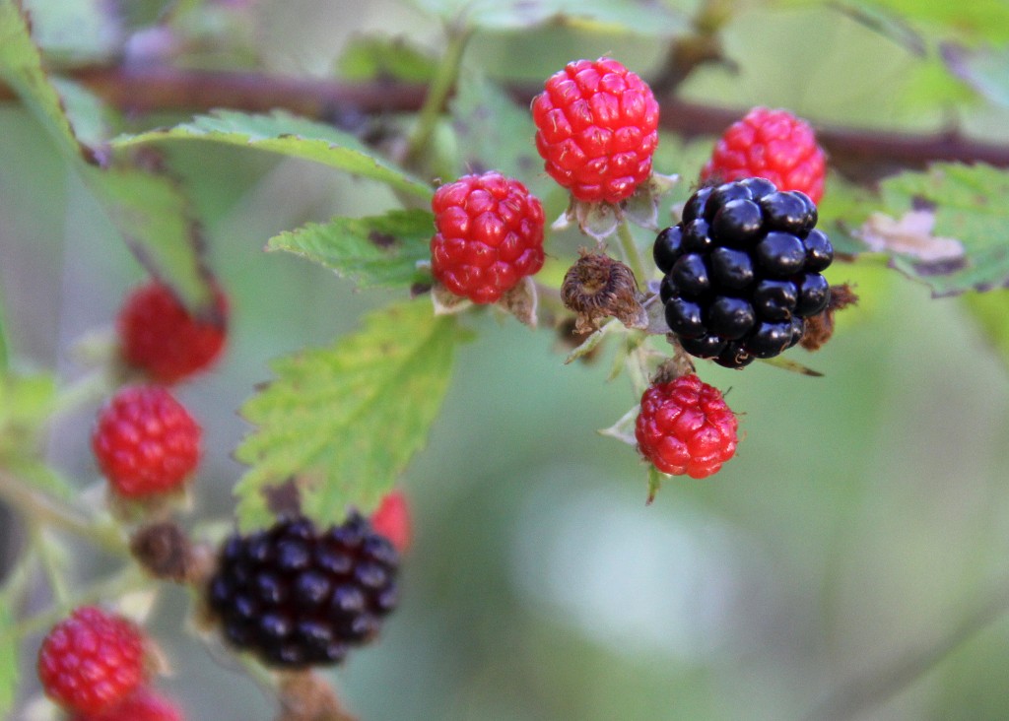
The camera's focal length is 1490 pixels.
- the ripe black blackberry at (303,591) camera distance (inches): 6.6
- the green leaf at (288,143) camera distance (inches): 5.5
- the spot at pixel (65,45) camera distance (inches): 7.4
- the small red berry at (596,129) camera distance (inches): 5.4
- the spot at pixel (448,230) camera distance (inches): 5.5
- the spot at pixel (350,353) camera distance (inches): 6.5
